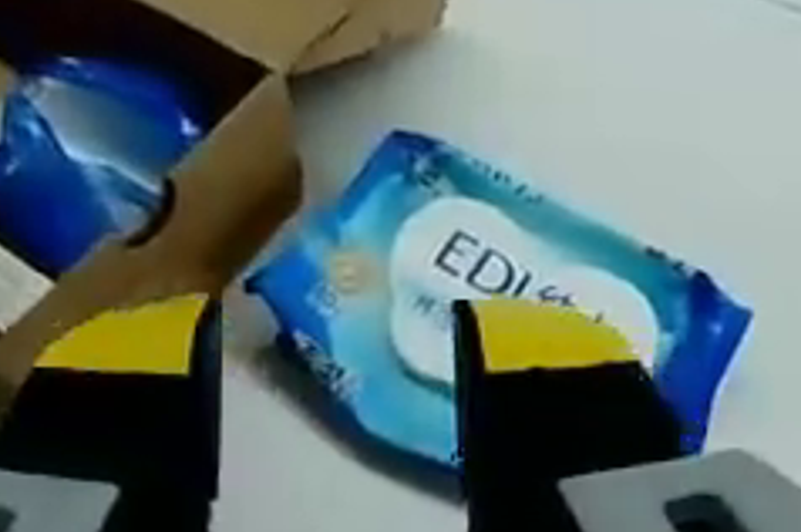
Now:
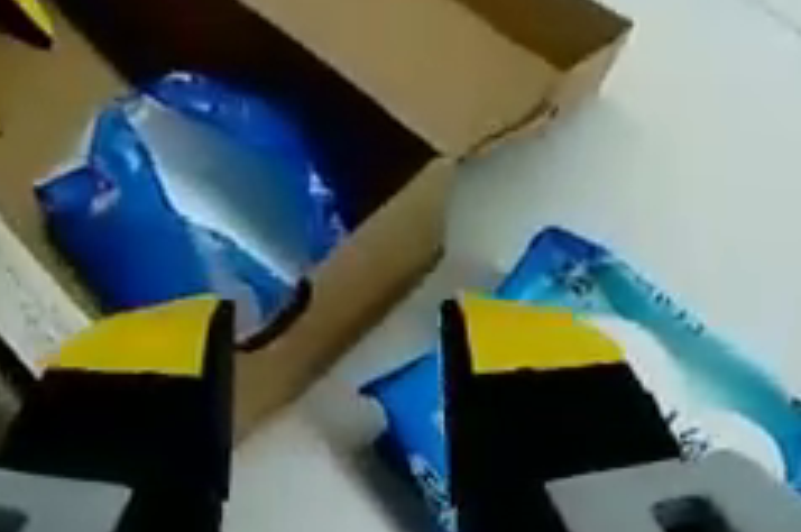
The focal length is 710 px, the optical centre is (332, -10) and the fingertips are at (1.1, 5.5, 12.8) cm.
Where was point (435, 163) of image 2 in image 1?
[268, 79]
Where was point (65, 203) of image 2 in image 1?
out of view
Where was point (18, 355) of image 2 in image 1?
out of view
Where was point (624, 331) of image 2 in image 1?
[473, 211]
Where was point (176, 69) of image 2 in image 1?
[65, 56]
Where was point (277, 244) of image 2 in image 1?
[155, 170]
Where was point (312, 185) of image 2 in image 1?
[183, 126]
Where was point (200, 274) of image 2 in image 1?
[96, 202]
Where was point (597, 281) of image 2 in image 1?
[442, 170]
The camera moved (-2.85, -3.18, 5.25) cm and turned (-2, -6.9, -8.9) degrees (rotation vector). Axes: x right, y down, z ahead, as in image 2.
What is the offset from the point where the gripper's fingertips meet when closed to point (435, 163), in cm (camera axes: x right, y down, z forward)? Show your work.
In image 1: (268, 79)
Lens distortion: small
Corrected for the turn = (268, 79) rotated by (2, 6.9, 8.9) degrees = (342, 49)
Shift in y = 49 - 163 = -114 px
Pixels from centre = 49 - (-10) = 59 px
Depth = (focal length * move down - pixels from centre * move ahead) / shift = (710 * (-3.18) - 59 * 5.25) / (-114) = (-2257.8 - 309.75) / (-114) = -2567.55 / (-114) = 22.5 cm
Right of the camera ≈ 3.4 cm
Down from the camera ≈ 5.6 cm
Offset = (right, down, depth) - fingertips = (3.4, 5.6, 22.5) - (1.1, 5.5, 12.8) = (2.3, 0.1, 9.7) cm
Is that point where the fingertips would close? no
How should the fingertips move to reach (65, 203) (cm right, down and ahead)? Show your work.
In image 1: out of view, so can't triangulate
Depth ≈ 25.8 cm
Right of the camera ≈ -10.6 cm
Down from the camera ≈ 8.4 cm
Offset = (right, down, depth) - fingertips = (-10.6, 8.4, 25.8) - (1.1, 5.5, 12.8) = (-11.7, 2.9, 13.0) cm
Is that point where the fingertips would close? no
